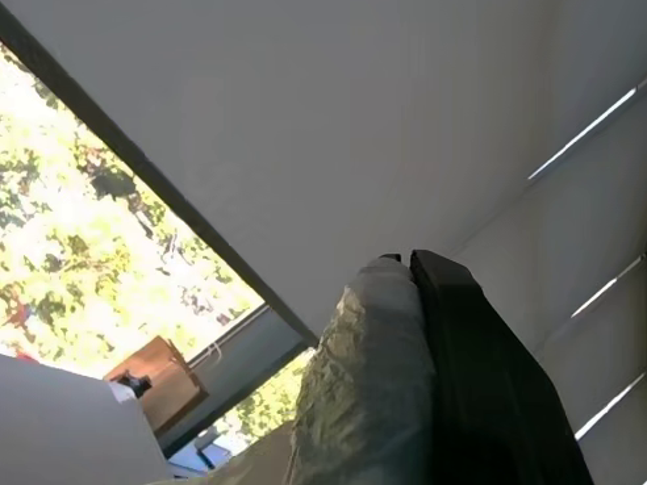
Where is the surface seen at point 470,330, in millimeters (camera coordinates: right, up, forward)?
(21, -13, 73)

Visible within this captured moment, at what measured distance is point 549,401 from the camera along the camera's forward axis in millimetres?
64

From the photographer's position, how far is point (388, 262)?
0.305 ft

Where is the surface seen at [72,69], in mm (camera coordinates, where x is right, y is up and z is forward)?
(-321, 224, 675)

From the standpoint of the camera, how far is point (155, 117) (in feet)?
2.478

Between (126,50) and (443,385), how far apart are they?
730mm

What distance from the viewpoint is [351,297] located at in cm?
8.2

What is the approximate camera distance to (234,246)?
3.123ft

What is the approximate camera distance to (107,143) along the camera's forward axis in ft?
2.486

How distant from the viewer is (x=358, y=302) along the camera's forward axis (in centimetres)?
7.9

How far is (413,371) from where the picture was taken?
2.69 inches

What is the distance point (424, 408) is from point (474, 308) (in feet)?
0.064

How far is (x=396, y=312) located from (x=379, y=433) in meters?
0.020

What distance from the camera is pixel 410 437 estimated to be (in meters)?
0.063

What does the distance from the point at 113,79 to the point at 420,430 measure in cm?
74.3

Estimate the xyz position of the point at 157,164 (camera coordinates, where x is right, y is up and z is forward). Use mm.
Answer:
(-250, 118, 797)

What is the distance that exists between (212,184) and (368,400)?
0.820 m
